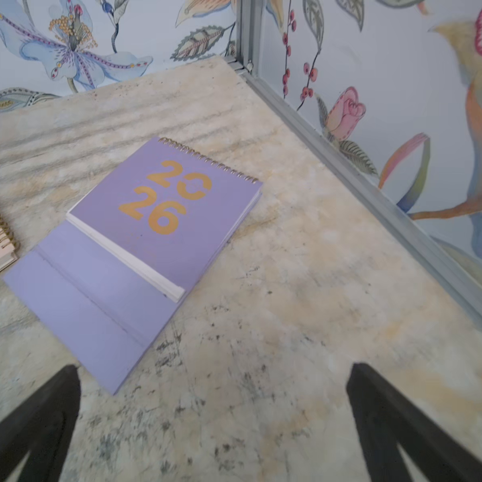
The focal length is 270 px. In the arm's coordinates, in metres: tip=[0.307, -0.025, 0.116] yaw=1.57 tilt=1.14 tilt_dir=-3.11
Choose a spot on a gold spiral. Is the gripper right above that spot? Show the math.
Gold spiral: at (168, 141)
Going straight down, the gripper lands at: (224, 420)
Gap right in the picture ≈ -0.062 m
Gap up in the picture ≈ 0.265 m
Picture right, in the arm's axes = (cos(yaw), sin(yaw)) = (cos(1.57), sin(1.57)) = (0.001, 1.000)
Picture up, in the arm's axes = (-sin(yaw), cos(yaw)) = (-1.000, 0.001)
Move = gap right · picture right + gap up · picture up = -0.062 · (0.001, 1.000) + 0.265 · (-1.000, 0.001) = (-0.265, -0.062) m
New position = tip + move = (0.307, -0.025) + (-0.265, -0.062) = (0.042, -0.087) m
Distance to move = √((-0.265)² + (-0.062)²) = 0.272 m
Lined up (within 0.02 m)? 0.272 ≥ 0.02, so no
